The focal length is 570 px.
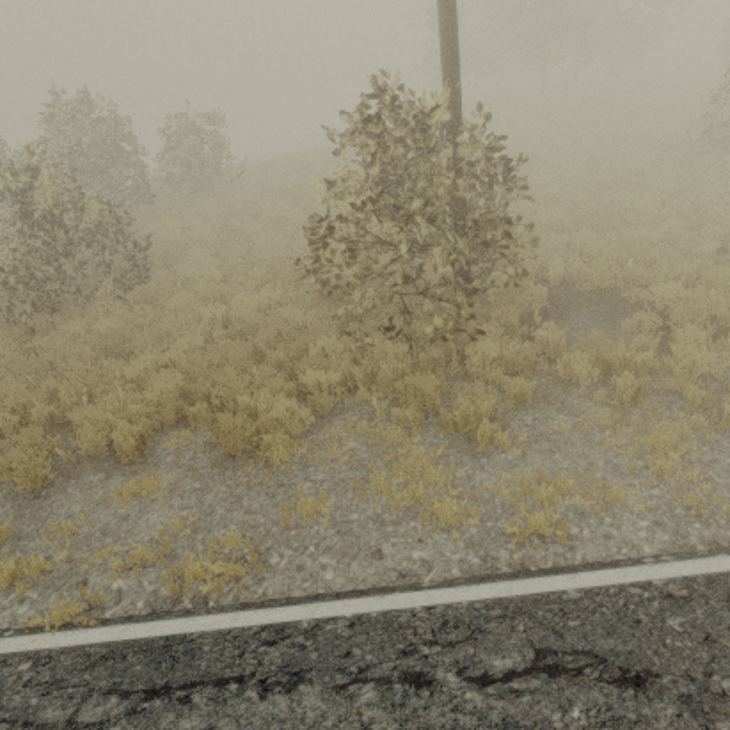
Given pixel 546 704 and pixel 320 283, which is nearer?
pixel 546 704

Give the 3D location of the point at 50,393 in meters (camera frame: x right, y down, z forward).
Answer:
(-4.95, 0.49, 9.39)

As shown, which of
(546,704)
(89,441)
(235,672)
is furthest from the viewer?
(89,441)

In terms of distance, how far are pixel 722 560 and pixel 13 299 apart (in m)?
11.9

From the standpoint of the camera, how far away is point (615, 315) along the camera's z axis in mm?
9314

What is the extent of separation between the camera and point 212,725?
396cm

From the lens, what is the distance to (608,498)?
5.44 metres

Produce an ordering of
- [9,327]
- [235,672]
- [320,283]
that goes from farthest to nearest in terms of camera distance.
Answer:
[9,327] → [320,283] → [235,672]

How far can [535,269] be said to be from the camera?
1083 cm

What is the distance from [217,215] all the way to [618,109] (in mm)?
17424

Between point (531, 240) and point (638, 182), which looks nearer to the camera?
point (531, 240)

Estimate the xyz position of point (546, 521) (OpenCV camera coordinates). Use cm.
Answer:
(173, 149, 521)

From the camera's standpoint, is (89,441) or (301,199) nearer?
(89,441)

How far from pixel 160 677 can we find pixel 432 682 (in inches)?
83.7

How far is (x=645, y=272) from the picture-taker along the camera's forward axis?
33.0 feet

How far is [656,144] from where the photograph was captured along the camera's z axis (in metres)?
18.1

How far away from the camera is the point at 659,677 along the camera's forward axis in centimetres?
369

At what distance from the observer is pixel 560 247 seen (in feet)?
39.5

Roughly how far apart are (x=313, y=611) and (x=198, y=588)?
1.27 m

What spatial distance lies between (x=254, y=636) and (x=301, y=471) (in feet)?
7.48

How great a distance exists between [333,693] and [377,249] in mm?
6050

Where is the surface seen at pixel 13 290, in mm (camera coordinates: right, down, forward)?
(-6563, -1353, 11316)
